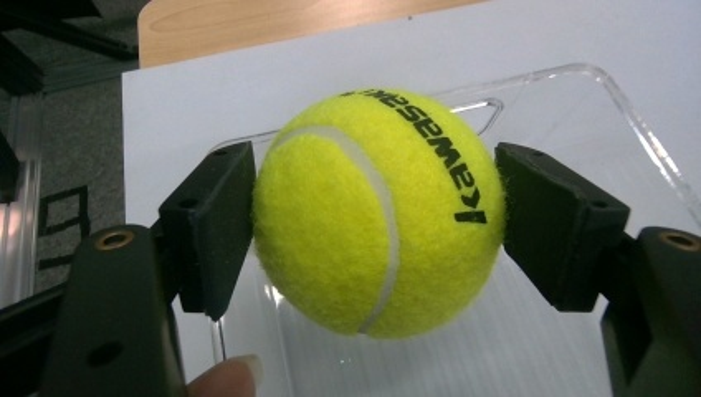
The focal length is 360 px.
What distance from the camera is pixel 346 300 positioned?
0.072m

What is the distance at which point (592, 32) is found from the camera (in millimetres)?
245

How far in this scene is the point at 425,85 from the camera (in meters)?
0.227

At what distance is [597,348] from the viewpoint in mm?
166

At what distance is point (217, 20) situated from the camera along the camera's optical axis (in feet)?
0.953

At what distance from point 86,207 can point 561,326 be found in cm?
107.1

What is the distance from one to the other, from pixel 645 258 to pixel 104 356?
9.1 centimetres

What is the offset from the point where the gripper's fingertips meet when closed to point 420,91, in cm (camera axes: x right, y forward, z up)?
(3.9, 11.7, 6.3)

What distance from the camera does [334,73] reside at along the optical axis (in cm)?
23.5

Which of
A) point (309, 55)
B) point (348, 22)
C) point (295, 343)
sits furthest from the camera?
point (348, 22)

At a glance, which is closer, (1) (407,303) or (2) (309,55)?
(1) (407,303)

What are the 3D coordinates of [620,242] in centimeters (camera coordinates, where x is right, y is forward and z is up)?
(5.6, 7.4, -0.9)

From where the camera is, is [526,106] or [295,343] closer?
[295,343]

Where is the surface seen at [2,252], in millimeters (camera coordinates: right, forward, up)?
(-829, 850, -127)

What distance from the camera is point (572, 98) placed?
0.222m

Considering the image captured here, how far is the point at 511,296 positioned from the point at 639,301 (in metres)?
0.115

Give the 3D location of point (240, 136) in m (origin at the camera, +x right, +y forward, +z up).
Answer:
(-0.067, 0.218, 0.038)

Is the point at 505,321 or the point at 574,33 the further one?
the point at 574,33

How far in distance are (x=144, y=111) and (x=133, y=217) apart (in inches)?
2.86

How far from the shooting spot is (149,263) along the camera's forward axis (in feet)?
0.216

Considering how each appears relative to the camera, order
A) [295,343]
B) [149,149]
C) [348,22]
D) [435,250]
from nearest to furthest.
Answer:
1. [435,250]
2. [295,343]
3. [149,149]
4. [348,22]

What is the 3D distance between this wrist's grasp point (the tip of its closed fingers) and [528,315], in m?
0.119

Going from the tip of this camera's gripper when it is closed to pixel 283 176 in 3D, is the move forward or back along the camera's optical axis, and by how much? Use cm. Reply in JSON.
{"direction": "back", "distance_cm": 3.5}

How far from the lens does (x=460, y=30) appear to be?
0.247m

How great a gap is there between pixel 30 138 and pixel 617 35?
50.83 inches

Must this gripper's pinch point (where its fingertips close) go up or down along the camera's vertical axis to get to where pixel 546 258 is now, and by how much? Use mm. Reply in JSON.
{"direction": "down", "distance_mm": 18}
